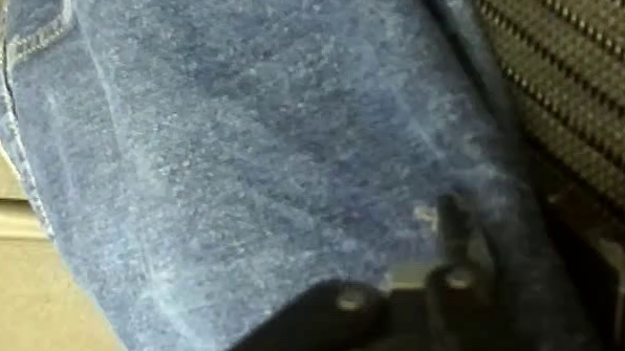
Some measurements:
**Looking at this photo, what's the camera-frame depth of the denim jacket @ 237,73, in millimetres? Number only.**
202

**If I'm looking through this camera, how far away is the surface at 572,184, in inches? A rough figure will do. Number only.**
6

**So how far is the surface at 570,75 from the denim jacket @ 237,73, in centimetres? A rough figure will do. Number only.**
9

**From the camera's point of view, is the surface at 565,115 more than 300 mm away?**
No.

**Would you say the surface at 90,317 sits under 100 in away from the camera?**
Yes.

